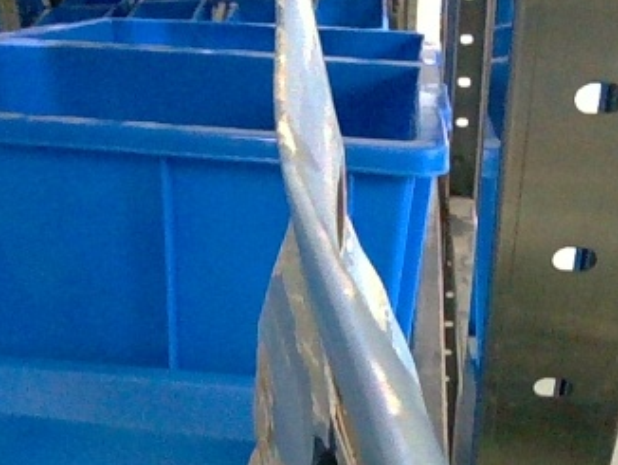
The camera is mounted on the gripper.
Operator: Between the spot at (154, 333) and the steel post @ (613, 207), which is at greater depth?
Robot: My answer is the spot at (154, 333).
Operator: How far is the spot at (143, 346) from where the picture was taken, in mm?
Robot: Maybe 427 mm.
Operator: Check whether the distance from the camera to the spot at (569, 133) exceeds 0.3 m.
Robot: nope
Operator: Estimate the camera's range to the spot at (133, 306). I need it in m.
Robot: Roughly 0.419 m from the viewpoint.
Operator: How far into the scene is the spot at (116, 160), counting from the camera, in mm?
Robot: That's 397 mm.
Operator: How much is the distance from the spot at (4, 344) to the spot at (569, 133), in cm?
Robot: Just about 35.9 cm.
